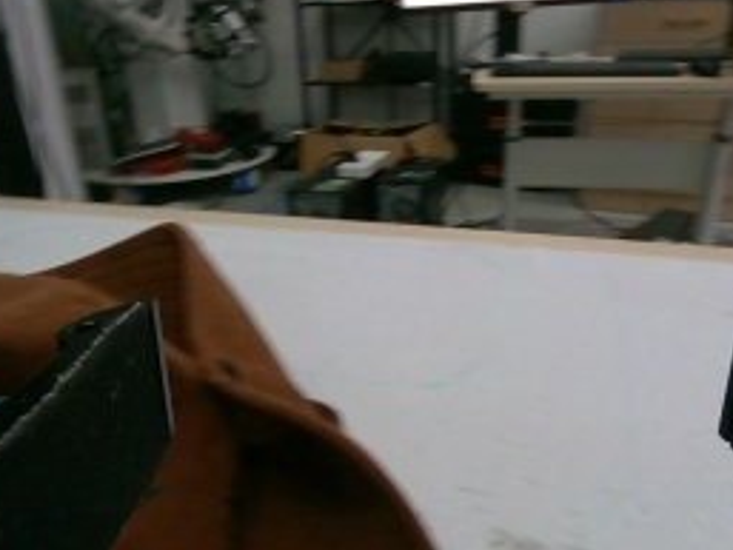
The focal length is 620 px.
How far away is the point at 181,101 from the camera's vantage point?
3.150 meters

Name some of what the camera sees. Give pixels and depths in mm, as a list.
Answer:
- brim (246, 445): 194 mm

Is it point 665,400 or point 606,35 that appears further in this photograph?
point 606,35

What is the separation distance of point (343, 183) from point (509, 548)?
161.7 cm

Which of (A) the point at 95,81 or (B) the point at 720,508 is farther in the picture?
(A) the point at 95,81

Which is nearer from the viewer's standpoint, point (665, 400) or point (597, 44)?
point (665, 400)

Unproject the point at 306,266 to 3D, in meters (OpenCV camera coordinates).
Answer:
(-0.041, -0.006, 0.436)

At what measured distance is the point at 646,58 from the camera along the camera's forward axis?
5.308ft

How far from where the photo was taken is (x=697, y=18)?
2262 millimetres

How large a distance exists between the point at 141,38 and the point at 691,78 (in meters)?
2.322

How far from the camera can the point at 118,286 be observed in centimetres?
28.2

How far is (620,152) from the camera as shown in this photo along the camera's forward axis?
195.3 cm

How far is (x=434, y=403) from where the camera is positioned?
11.01 inches

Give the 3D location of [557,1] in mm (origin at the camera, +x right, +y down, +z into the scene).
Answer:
(512, -731, 1671)

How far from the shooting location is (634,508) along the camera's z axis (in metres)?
0.214

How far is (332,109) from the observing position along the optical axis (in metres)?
3.574

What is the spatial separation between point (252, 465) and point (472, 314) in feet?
0.642

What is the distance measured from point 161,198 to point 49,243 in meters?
2.622
